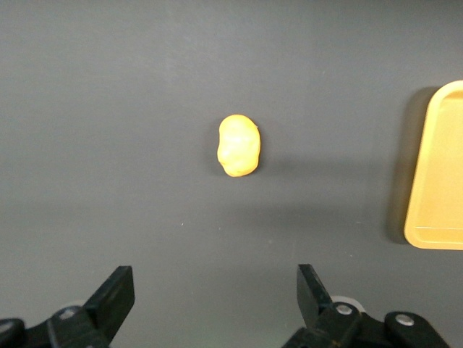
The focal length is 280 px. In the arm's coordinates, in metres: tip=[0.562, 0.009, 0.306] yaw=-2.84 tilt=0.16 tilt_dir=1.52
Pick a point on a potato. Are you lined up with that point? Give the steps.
Potato: at (238, 146)
Where the gripper would land: (237, 174)
Gap right in the picture ≈ 0.003 m
Gap up in the picture ≈ 0.045 m
Picture right, in the arm's axes = (cos(yaw), sin(yaw)) = (cos(-2.84), sin(-2.84)) = (-0.955, -0.297)
Picture up, in the arm's axes = (-sin(yaw), cos(yaw)) = (0.297, -0.955)
Move = gap right × picture right + gap up × picture up = 0.003 × (-0.955, -0.297) + 0.045 × (0.297, -0.955) = (0.010, -0.044) m
New position = tip + move = (0.562, 0.009) + (0.010, -0.044) = (0.572, -0.035) m
Distance to move = √(0.010² + (-0.044)²) = 0.045 m
Lined up (within 0.02 m)? 0.045 ≥ 0.02, so no
